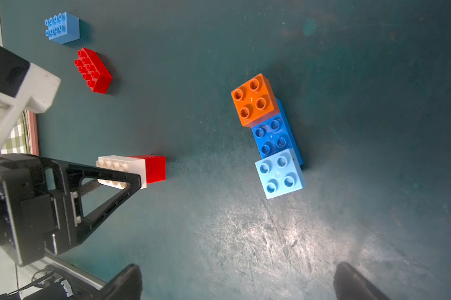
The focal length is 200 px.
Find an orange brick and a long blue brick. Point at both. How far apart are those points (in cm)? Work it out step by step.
Orange brick: pixel (253, 96), depth: about 17.2 cm
Long blue brick: pixel (62, 24), depth: about 33.7 cm
Offset across the image: about 34.9 cm
Depth offset = 33.7 - 17.2 = 16.5 cm
Straight-line distance = sqrt(offset across the image^2 + depth offset^2) = sqrt(34.9^2 + 16.5^2) = 38.6 cm
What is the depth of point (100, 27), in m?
0.33
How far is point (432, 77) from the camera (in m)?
0.15
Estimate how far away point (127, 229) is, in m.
0.33
